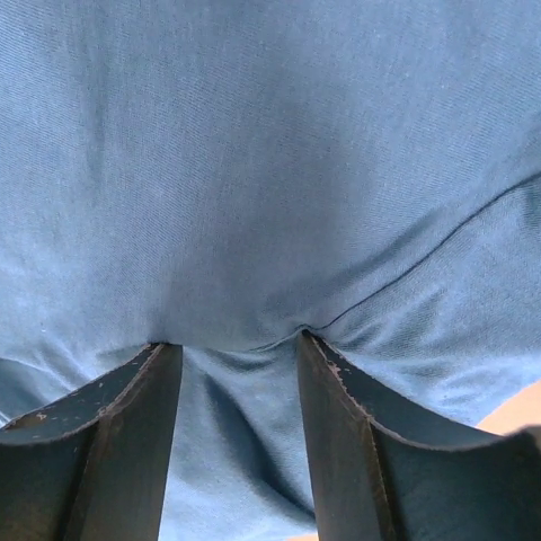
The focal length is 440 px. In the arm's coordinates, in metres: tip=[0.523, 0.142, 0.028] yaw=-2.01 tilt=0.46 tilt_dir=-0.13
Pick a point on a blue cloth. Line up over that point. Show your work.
Blue cloth: pixel (215, 177)
Spot straight below the gripper: (238, 334)
Error right in the picture ~ -0.005 m
Error up in the picture ~ 0.055 m
Picture right, in the arm's axes = (cos(yaw), sin(yaw)) = (cos(-2.01), sin(-2.01)) = (-0.425, -0.905)
Picture up, in the arm's axes = (-sin(yaw), cos(yaw)) = (0.905, -0.425)
Move = error right * picture right + error up * picture up = -0.005 * (-0.425, -0.905) + 0.055 * (0.905, -0.425) = (0.052, -0.019) m
Target = tip + move = (0.523, 0.142) + (0.052, -0.019) = (0.575, 0.123) m
Length of the move = sqrt(0.052**2 + (-0.019)**2) = 0.055 m
Lined up before moving (within 0.02 m)? 0.055 >= 0.02, so no
